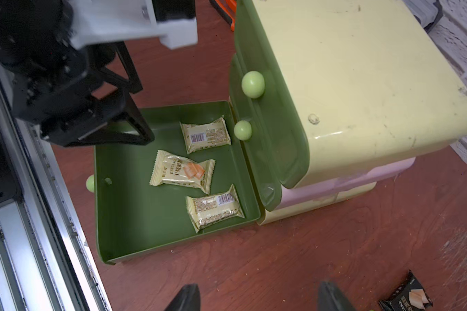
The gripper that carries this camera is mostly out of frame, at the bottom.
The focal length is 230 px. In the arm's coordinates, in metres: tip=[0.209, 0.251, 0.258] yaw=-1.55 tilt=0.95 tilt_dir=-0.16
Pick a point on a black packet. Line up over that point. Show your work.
Black packet: at (406, 304)
Where the gripper would land: (219, 292)
Offset right in the picture ≈ 0.283 m
Offset up in the picture ≈ -0.015 m
Picture right, in the arm's axes = (cos(yaw), sin(yaw)) = (cos(-1.55), sin(-1.55)) = (0.021, -1.000)
Picture up, in the arm's axes = (-sin(yaw), cos(yaw)) = (1.000, 0.021)
Move = offset right × picture right + offset up × picture up = 0.283 × (0.021, -1.000) + (-0.015) × (1.000, 0.021) = (-0.009, -0.283) m
Goal = tip + move = (0.209, 0.251) + (-0.009, -0.283) = (0.200, -0.032) m
Length of the move = √((-0.009)² + (-0.283)²) = 0.283 m
Already lined up (within 0.02 m)? 0.283 ≥ 0.02, so no
